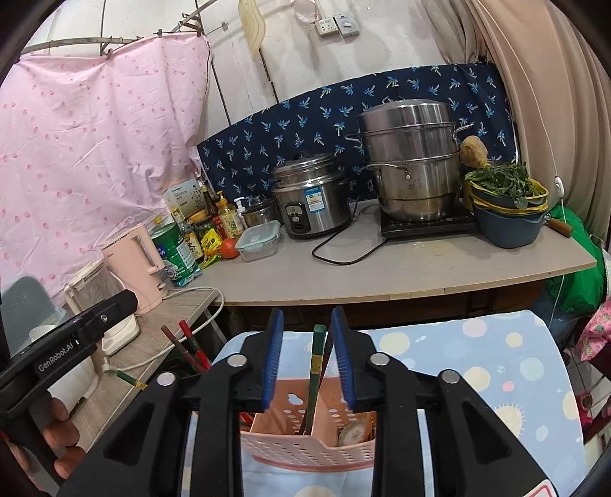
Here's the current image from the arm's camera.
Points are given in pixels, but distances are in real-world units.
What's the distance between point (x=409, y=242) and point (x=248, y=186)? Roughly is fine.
They're about 84 cm apart.
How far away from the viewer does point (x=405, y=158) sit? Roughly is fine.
Estimated at 51 cm.
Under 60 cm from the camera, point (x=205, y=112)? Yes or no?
no
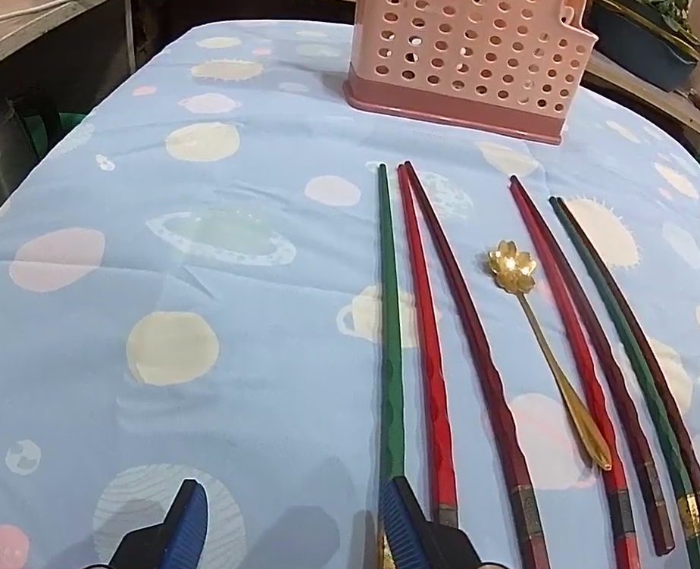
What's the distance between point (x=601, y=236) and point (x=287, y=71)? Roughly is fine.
They're about 28 cm apart.
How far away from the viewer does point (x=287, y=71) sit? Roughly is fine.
Estimated at 38 cm.
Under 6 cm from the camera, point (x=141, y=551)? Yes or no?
no
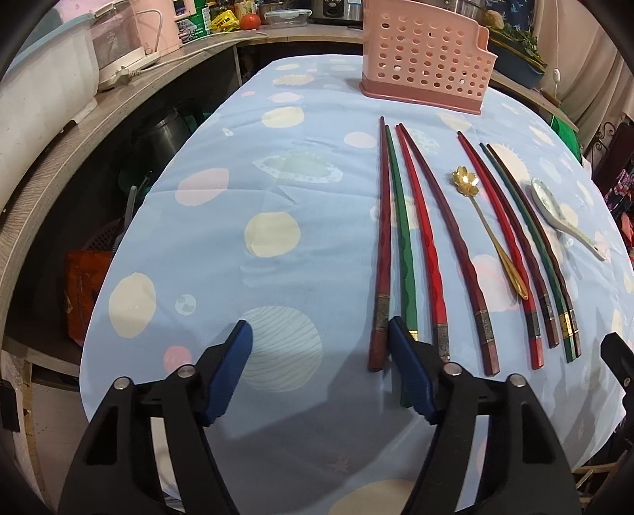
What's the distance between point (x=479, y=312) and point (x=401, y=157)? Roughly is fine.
They're about 14 cm apart.
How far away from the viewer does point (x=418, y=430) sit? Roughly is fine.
Estimated at 9 cm.
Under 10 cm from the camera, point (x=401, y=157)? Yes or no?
no
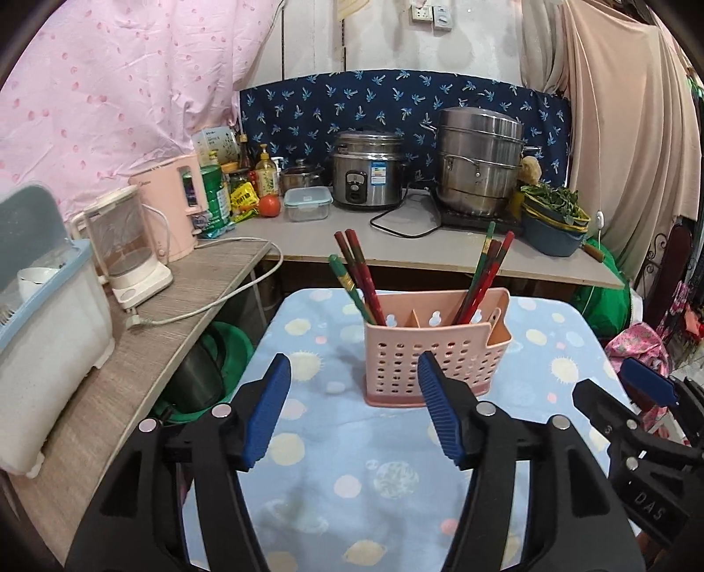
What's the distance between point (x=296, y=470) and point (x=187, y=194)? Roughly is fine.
They're about 72 cm apart.
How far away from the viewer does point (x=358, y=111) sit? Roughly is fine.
Estimated at 92 cm.
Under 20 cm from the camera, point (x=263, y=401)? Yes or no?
yes
